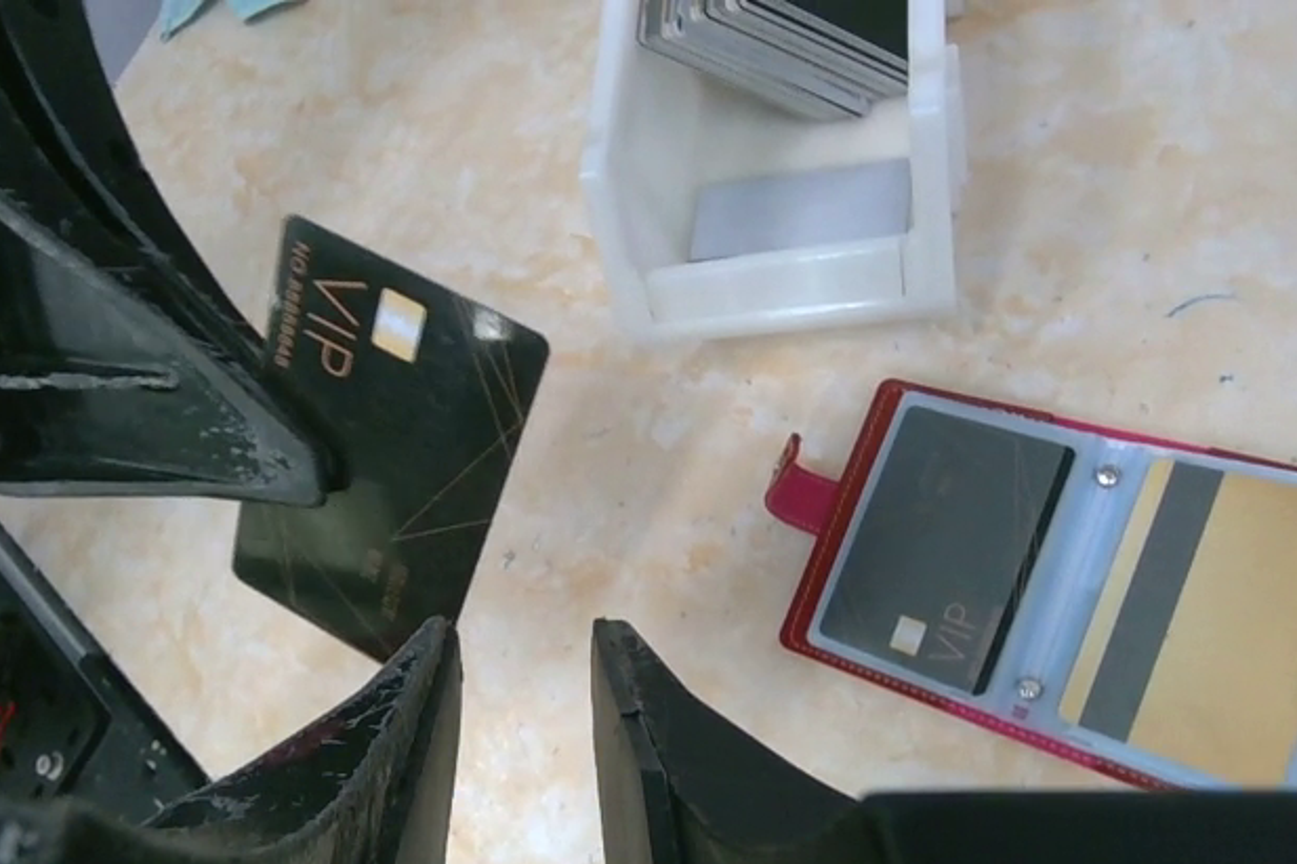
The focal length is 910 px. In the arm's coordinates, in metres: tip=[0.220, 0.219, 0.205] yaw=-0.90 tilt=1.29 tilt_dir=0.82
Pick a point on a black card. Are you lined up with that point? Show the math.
Black card: at (406, 366)
Where the gripper would land, going straight down: (794, 763)
Error right in the picture ≈ -0.019 m
Error up in the picture ≈ 0.048 m
Picture right, in the arm's axes = (cos(yaw), sin(yaw)) = (cos(-0.90), sin(-0.90)) = (0.622, -0.783)
Picture up, in the arm's axes = (-sin(yaw), cos(yaw)) = (0.783, 0.622)
Move = error right × picture right + error up × picture up = -0.019 × (0.622, -0.783) + 0.048 × (0.783, 0.622) = (0.026, 0.045) m
New position = tip + move = (0.220, 0.219) + (0.026, 0.045) = (0.246, 0.264) m
Distance to move = √(0.026² + 0.045²) = 0.052 m
Lined up (within 0.02 m)? 0.052 ≥ 0.02, so no
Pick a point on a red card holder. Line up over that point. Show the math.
Red card holder: at (810, 499)
Where the gripper would land, going straight down: (794, 763)
Error right in the picture ≈ 0.017 m
Error up in the picture ≈ 0.090 m
Picture right, in the arm's axes = (cos(yaw), sin(yaw)) = (cos(-0.90), sin(-0.90)) = (0.622, -0.783)
Picture up, in the arm's axes = (-sin(yaw), cos(yaw)) = (0.783, 0.622)
Move = error right × picture right + error up × picture up = 0.017 × (0.622, -0.783) + 0.090 × (0.783, 0.622) = (0.081, 0.043) m
New position = tip + move = (0.220, 0.219) + (0.081, 0.043) = (0.301, 0.262) m
Distance to move = √(0.081² + 0.043²) = 0.092 m
Lined up before the move (within 0.02 m)? 0.092 ≥ 0.02, so no
